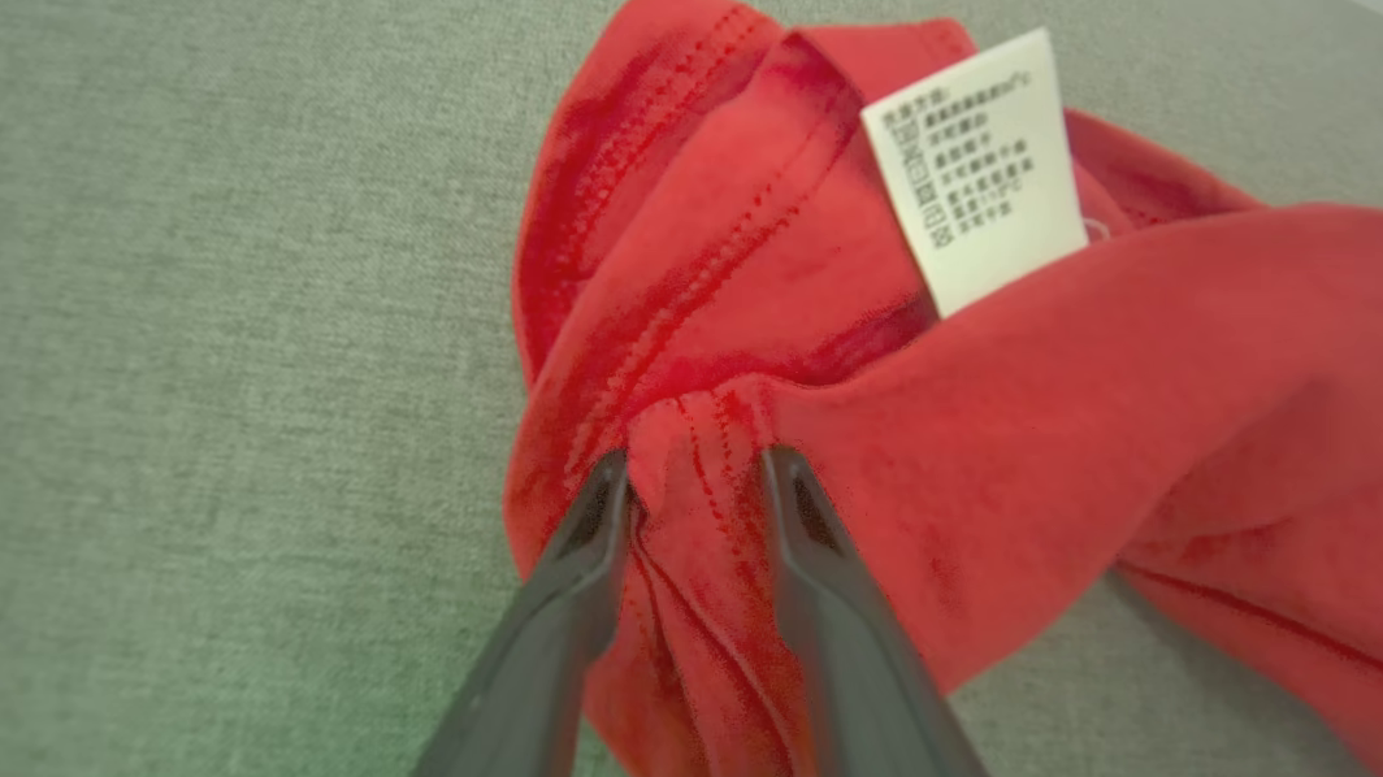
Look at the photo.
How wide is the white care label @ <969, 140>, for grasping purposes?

3.0 cm

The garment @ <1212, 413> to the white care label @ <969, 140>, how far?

5.7 cm

